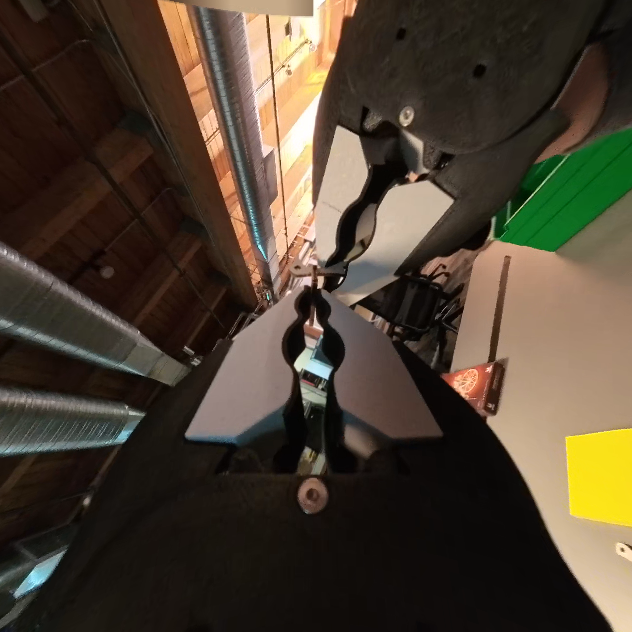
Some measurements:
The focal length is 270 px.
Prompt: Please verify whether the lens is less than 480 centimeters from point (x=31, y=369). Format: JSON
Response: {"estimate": true}

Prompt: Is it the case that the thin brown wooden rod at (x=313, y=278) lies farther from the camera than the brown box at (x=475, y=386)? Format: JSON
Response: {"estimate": false}

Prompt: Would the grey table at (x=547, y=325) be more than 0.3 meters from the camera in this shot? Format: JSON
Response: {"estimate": true}

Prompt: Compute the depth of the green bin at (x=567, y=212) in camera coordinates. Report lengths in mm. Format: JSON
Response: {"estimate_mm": 406}

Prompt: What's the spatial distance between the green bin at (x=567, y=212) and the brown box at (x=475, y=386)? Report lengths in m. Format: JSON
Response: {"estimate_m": 0.316}

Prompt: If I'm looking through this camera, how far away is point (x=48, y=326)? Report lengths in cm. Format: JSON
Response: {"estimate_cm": 182.5}

